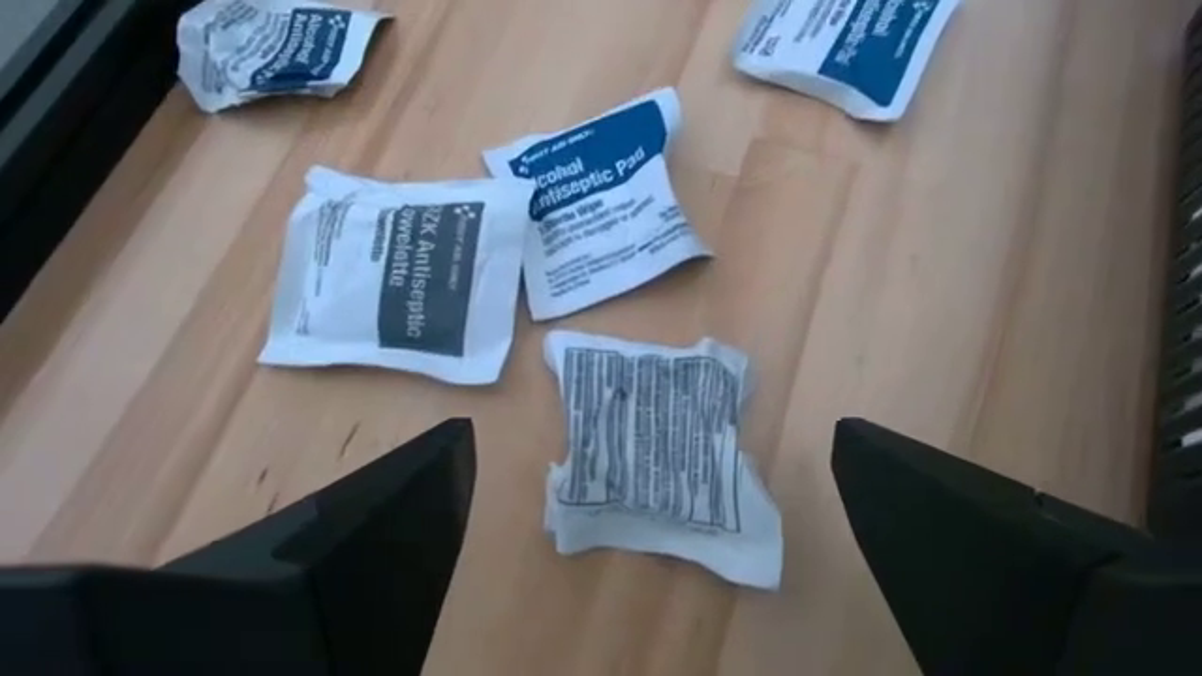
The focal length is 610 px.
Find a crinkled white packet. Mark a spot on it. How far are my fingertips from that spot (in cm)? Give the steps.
Where the fingertips would meet: pixel (662, 450), depth ~ 11.0 cm
Crinkled white packet: pixel (648, 451), depth ~ 12.0 cm
Forward = object depth - fingertip depth = 12.0 - 11.0 = 1.0 cm
Right of the fingertips ~ -0.2 cm
Down from the fingertips ~ 0.2 cm
Total distance = sqrt(forward**2 + right**2 + down**2) = sqrt(1.0**2 + (-0.2)**2 + 0.2**2) = 1.0 cm
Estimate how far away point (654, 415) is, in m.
0.123
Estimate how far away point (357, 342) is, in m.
0.135
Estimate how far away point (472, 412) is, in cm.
12.9
